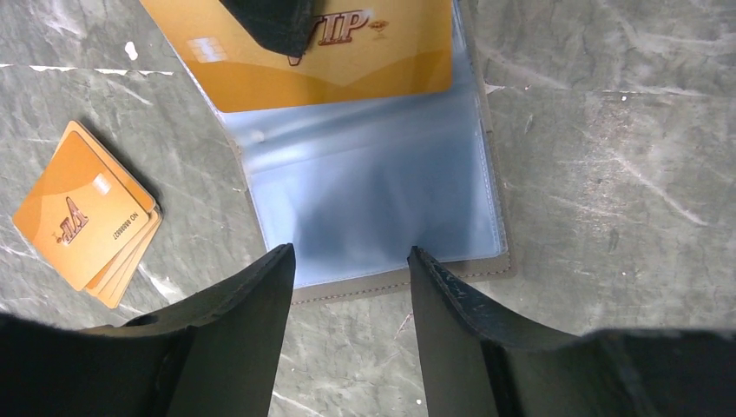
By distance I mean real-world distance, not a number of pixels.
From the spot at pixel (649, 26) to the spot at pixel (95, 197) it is 237 millimetres.
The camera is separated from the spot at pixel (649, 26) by 110 millimetres.
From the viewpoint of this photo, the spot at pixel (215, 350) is 72 millimetres away.
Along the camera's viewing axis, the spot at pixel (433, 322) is 98 millimetres out.
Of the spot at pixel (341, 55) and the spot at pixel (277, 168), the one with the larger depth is the spot at pixel (277, 168).
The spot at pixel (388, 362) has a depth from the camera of 182 millimetres.
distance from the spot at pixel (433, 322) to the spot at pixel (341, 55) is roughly 81 millimetres
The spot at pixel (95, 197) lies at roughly 185 millimetres from the camera.
